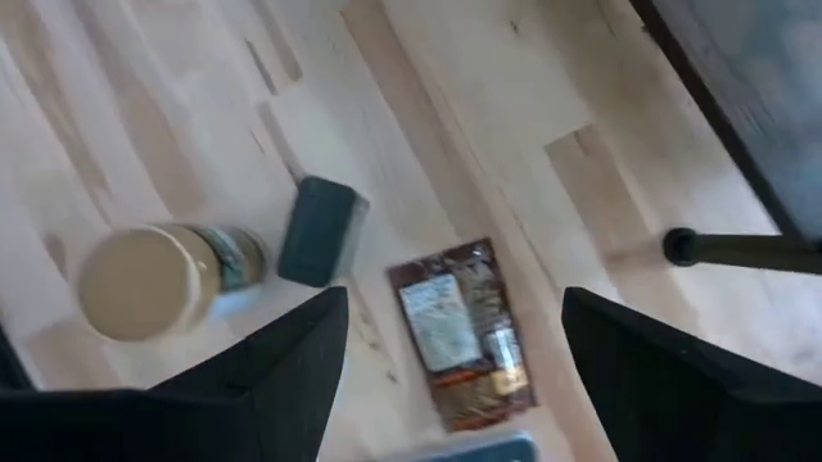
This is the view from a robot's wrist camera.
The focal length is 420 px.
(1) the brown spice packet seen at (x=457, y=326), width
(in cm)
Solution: Roughly 7.3 centimeters.
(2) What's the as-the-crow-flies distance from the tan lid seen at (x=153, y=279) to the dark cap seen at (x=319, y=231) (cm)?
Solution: approx 8.0 centimeters
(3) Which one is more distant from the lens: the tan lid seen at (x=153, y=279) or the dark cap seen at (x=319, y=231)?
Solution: The dark cap is the more distant one.
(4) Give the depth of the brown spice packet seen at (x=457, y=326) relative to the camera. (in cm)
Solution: Depth: 30.9 centimeters.
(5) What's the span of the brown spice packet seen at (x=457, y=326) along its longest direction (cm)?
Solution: It comes to about 13.0 centimeters.
